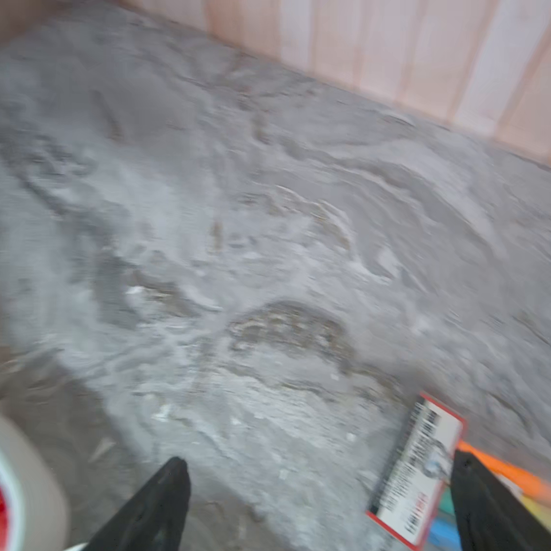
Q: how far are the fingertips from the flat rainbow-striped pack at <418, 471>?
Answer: About 177 mm from the flat rainbow-striped pack at <418, 471>.
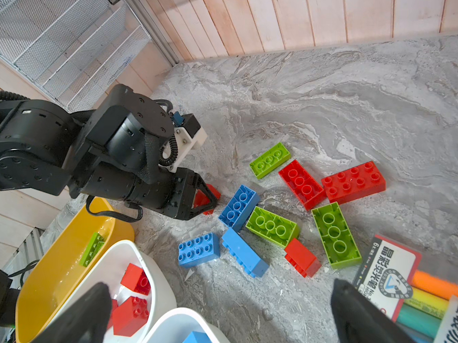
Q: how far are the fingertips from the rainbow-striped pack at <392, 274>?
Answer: About 215 mm from the rainbow-striped pack at <392, 274>.
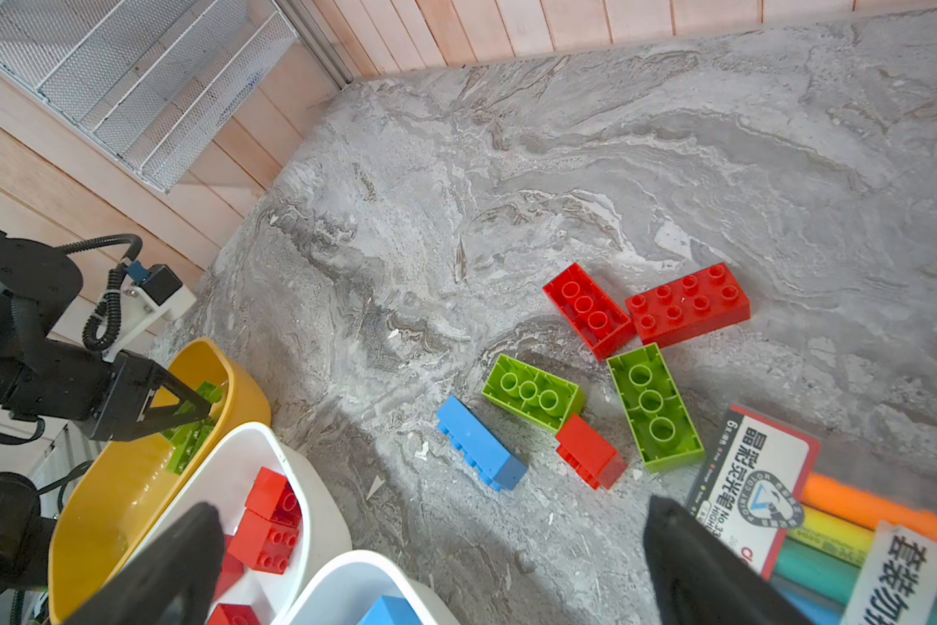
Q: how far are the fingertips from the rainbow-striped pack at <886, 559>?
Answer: About 222 mm from the rainbow-striped pack at <886, 559>.
